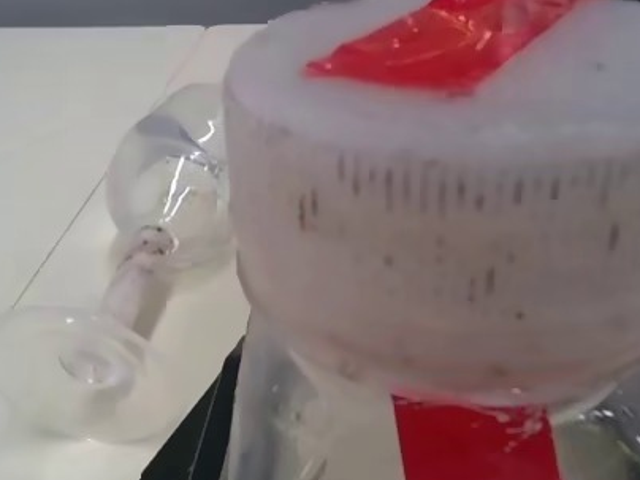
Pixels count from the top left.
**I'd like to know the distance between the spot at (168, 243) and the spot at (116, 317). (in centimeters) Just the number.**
5.5

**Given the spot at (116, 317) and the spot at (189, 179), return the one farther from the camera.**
spot at (189, 179)

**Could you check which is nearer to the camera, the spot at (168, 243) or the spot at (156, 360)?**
spot at (156, 360)

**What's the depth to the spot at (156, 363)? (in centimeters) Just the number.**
25.5

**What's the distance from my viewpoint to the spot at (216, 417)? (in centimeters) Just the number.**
7.3

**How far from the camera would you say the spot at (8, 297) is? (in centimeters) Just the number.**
30.8

